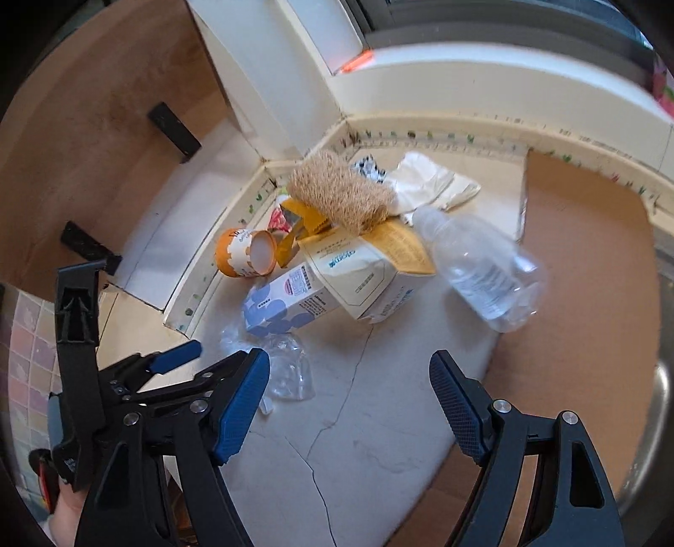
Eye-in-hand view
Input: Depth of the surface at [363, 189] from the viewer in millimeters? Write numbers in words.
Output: two hundred twelve millimetres
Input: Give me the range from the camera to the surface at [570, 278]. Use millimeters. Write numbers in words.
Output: one hundred seventy-seven millimetres
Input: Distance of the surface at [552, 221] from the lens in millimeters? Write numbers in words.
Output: two hundred one millimetres
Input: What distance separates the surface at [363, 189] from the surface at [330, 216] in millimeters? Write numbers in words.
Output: thirty-eight millimetres
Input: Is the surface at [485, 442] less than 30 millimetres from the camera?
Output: no
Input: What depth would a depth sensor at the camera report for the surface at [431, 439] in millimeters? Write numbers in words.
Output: one hundred eighty-one millimetres
